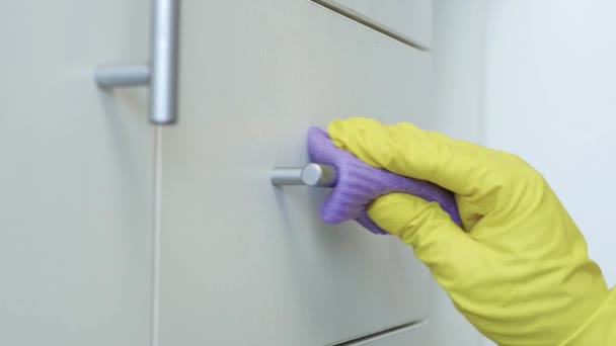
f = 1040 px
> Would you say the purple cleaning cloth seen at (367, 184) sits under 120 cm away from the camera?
Yes.
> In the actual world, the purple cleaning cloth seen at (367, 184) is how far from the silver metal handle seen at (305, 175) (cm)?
About 4 cm.
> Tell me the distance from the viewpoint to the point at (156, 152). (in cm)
About 44 cm.
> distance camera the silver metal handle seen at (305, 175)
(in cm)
About 49 cm.
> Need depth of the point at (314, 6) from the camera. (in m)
About 0.55 m.
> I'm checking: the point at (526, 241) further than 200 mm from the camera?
Yes.
